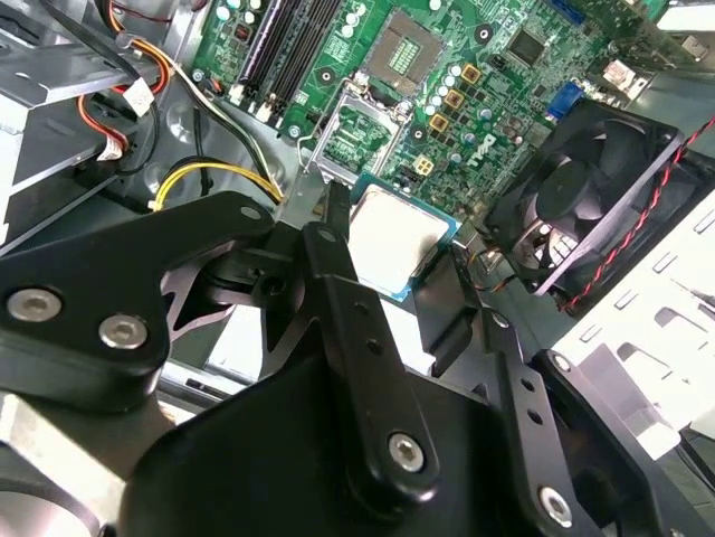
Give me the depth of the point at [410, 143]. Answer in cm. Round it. 32cm.
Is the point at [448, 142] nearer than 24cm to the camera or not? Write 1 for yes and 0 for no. 0
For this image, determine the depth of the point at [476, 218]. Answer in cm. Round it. 32cm.
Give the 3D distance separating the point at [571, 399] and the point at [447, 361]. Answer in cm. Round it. 3cm.
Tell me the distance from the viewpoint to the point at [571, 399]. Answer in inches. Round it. 4in.
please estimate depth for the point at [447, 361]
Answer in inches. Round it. 5in.
